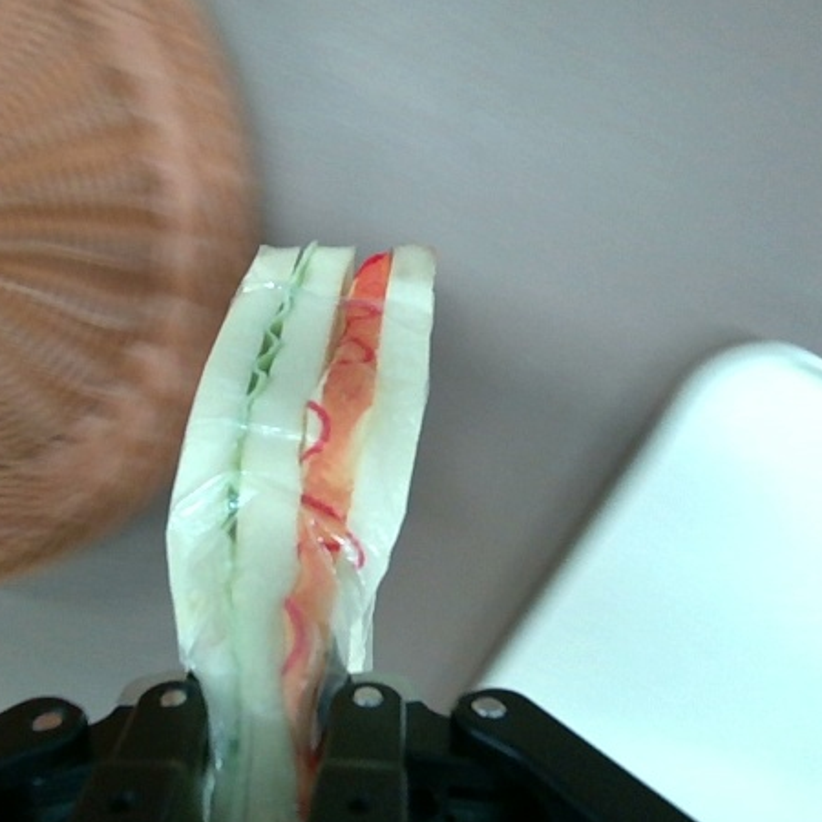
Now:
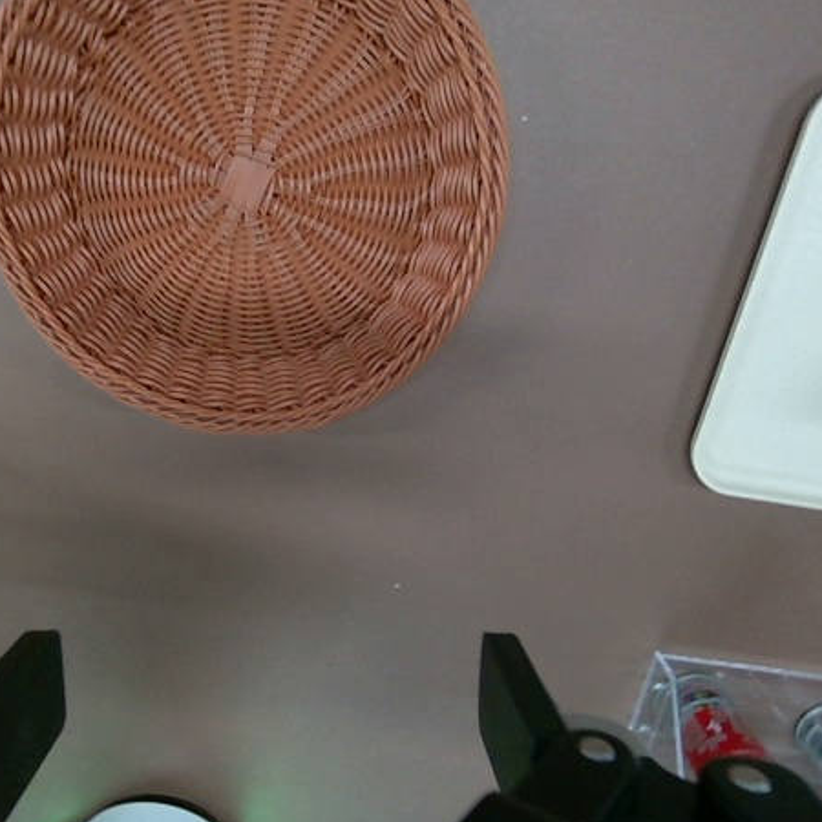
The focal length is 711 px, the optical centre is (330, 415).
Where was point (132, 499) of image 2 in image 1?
out of view
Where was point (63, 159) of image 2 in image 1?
out of view
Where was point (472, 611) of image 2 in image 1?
out of view
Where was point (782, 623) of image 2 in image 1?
out of view
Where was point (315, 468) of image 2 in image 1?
out of view
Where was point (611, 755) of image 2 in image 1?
on the gripper
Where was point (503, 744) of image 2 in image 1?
on the gripper
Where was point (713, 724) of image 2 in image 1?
out of view
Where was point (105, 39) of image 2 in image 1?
out of view
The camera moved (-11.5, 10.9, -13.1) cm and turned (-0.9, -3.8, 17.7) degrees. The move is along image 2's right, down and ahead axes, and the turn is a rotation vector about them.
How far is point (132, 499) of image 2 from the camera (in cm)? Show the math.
In image 1: out of view, so can't triangulate
Depth ≈ 51.4 cm
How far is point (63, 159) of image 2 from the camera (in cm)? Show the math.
In image 1: out of view, so can't triangulate
Depth ≈ 42.3 cm
